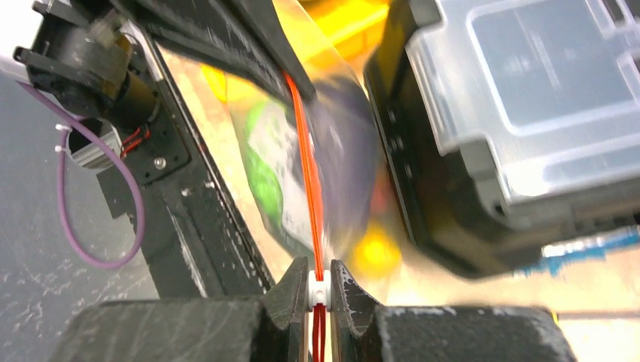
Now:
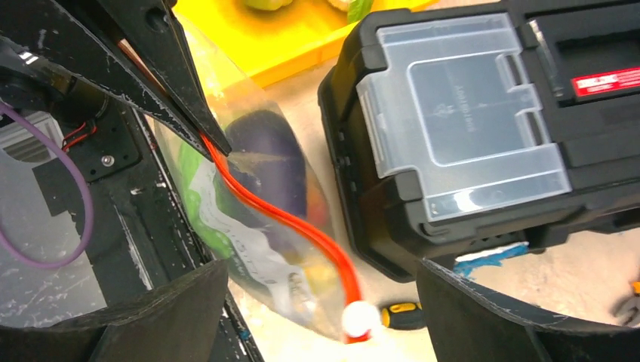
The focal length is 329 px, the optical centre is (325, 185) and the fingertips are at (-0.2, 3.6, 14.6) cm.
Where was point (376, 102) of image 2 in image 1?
[430, 62]
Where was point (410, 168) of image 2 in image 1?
[477, 135]
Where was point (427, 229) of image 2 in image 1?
[505, 212]
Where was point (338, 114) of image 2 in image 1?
[387, 91]
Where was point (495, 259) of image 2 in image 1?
[594, 253]
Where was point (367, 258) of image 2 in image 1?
[427, 251]
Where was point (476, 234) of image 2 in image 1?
[572, 215]
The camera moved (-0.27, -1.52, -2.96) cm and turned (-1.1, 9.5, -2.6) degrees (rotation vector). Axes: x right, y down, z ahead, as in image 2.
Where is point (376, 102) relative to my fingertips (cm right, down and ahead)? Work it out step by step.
Match in image 1: (430, 62)
Lens distortion: small
With the camera's turn undone = (430, 62) rotated by (1.1, -9.5, 2.6) degrees = (378, 63)
Disparity in y = 63 - 102 = -39 px
Pixels from centre = 63 - 185 = -122 px
Depth = (focal length * move down - pixels from centre * move ahead) / disparity = (329 * (-1.52) - (-122) * (-2.96)) / (-39) = (-500.08 - 361.12) / (-39) = -861.2 / (-39) = 22.1 cm
Right of the camera = (x - centre x) * depth / focal length = (376 - 325) * 22.1 / 329 = 3.4 cm
Down from the camera = (y - centre y) * depth / focal length = (102 - 185) * 22.1 / 329 = -5.6 cm
From the fingertips = (right, down, depth) - fingertips = (3.4, -5.6, 22.1) - (-0.2, 3.6, 14.6) = (3.6, -9.2, 7.5) cm
Is that point where the fingertips would close? no
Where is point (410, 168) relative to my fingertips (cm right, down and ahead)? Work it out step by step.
Match in image 1: (477, 135)
Lens distortion: small
With the camera's turn undone = (477, 135) rotated by (1.1, -9.5, 2.6) degrees = (417, 137)
Disparity in y = 137 - 168 = -31 px
Pixels from centre = 137 - 185 = -48 px
Depth = (focal length * move down - pixels from centre * move ahead) / disparity = (329 * (-1.52) - (-48) * (-2.96)) / (-31) = (-500.08 - 142.08) / (-31) = -642.16 / (-31) = 20.7 cm
Right of the camera = (x - centre x) * depth / focal length = (410 - 325) * 20.7 / 329 = 5.3 cm
Down from the camera = (y - centre y) * depth / focal length = (168 - 185) * 20.7 / 329 = -1.1 cm
From the fingertips = (right, down, depth) - fingertips = (5.3, -1.1, 20.7) - (-0.2, 3.6, 14.6) = (5.5, -4.7, 6.1) cm
Is that point where the fingertips would close? no
